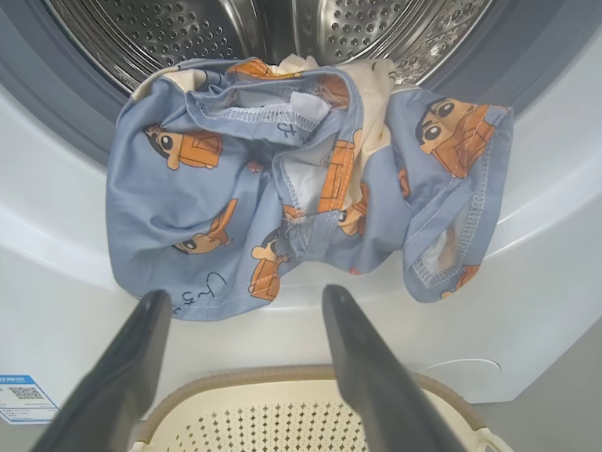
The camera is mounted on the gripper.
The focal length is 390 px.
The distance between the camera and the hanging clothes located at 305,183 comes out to 21.6 centimetres.
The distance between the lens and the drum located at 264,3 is 46.5 centimetres.
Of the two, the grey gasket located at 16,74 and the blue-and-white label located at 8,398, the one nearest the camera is the grey gasket.
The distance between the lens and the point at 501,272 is 28.6 centimetres.
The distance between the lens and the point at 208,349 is 31.0 centimetres.
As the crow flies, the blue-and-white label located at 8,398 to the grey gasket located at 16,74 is 32.4 centimetres.
